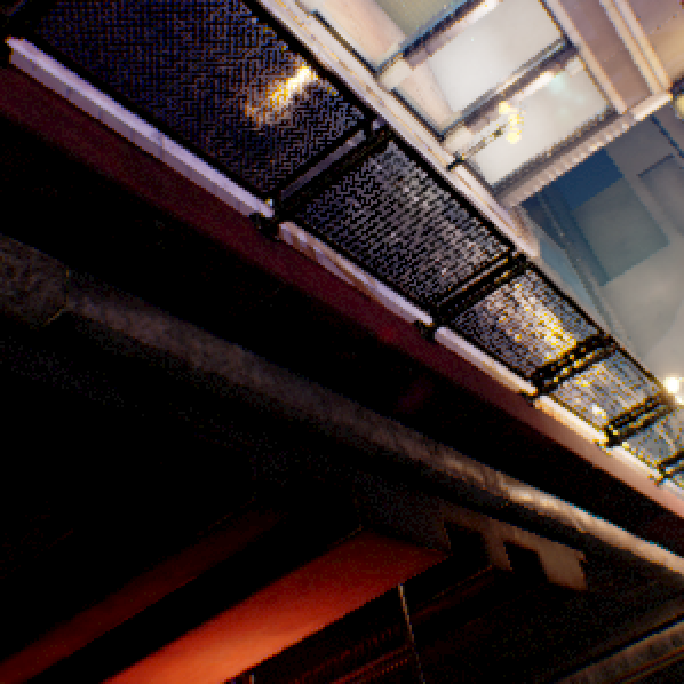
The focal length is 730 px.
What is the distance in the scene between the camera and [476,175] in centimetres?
2066

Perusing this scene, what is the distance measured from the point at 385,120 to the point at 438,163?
2.32 meters

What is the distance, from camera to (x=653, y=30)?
16.4 m

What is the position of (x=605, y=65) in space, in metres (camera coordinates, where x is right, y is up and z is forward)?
(6.79, 7.12, 17.32)

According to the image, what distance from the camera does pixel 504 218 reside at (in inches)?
800

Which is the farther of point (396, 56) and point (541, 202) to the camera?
point (541, 202)

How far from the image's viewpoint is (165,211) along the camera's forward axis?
4.89m

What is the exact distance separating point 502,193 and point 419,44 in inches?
233

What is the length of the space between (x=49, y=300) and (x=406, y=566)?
189 inches

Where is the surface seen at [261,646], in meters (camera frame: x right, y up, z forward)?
(-0.80, -3.20, 8.92)

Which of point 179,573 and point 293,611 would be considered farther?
point 293,611

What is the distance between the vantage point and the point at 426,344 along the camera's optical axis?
731 centimetres

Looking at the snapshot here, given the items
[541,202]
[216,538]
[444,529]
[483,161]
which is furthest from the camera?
[541,202]

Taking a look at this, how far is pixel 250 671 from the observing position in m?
9.93

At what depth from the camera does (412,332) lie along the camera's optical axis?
23.6 feet

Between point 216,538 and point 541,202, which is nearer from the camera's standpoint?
point 216,538

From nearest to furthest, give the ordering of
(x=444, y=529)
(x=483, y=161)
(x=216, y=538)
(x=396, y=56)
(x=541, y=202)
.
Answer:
(x=216, y=538), (x=444, y=529), (x=396, y=56), (x=483, y=161), (x=541, y=202)

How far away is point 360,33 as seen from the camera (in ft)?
60.3

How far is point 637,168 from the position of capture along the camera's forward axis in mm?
29477

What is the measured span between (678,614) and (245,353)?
1315 centimetres

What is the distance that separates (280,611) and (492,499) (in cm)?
264

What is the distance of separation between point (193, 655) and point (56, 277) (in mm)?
5131

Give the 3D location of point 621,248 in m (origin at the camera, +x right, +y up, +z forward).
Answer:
(13.48, 4.55, 33.76)
